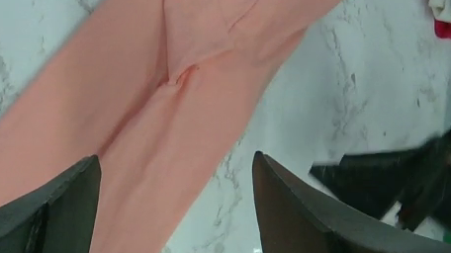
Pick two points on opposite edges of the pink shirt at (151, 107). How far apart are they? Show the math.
Real size ≈ 21.1 cm
Endpoints: (64, 46), (222, 157)
Size in the image = √((222 − 64)² + (157 − 46)²) = 193 px
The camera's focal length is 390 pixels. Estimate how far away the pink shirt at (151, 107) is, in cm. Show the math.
Distance = focal length × real size ÷ size in the image = 390 × 21.1 ÷ 193 = 42.6 cm
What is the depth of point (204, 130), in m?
0.440
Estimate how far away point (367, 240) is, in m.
0.069
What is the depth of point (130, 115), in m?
0.412
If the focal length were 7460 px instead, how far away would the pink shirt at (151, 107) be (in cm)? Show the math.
Distance = focal length × real size ÷ size in the image = 7460 × 21.1 ÷ 193 = 815.6 cm
